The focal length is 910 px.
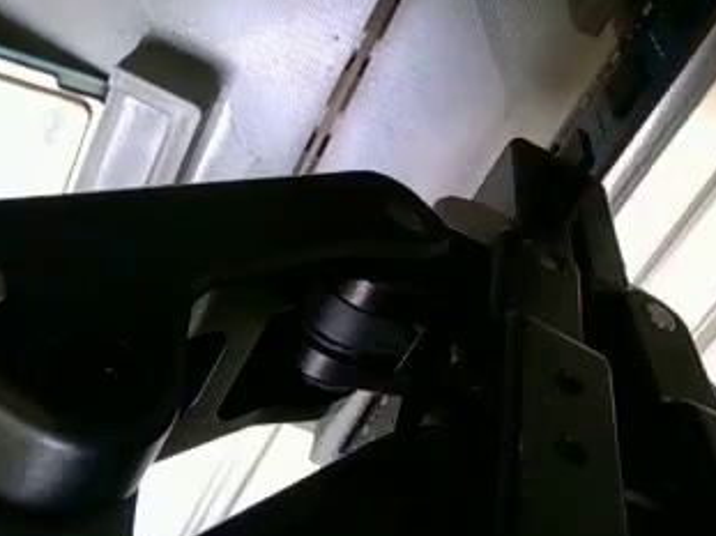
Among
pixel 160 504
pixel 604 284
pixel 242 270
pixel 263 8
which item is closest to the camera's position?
pixel 242 270

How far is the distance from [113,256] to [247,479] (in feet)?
0.556

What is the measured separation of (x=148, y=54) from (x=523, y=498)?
5.28 inches

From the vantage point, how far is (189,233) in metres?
0.095

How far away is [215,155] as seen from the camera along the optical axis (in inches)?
7.57

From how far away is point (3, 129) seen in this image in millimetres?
186

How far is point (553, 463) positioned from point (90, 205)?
0.164ft

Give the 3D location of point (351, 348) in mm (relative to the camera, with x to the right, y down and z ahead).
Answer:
(0, 9, 109)

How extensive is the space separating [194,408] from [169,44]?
0.105m

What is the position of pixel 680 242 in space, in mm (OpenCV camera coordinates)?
(71, -6, 193)

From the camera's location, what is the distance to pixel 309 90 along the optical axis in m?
0.182

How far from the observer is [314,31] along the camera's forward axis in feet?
0.576

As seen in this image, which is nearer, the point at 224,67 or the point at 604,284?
the point at 604,284

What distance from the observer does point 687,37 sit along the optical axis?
12.5 centimetres

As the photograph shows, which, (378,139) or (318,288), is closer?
(318,288)

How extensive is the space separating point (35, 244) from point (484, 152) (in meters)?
0.114

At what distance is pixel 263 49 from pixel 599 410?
4.55 inches

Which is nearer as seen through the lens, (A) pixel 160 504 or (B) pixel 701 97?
(B) pixel 701 97

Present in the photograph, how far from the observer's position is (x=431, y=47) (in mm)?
174

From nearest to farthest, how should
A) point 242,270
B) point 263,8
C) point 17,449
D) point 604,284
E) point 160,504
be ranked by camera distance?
point 17,449 < point 242,270 < point 604,284 < point 263,8 < point 160,504

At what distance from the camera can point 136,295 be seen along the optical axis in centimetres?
8.5

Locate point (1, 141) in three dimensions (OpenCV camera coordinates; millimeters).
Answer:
(-68, -25, 188)

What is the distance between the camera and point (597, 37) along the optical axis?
0.569 feet
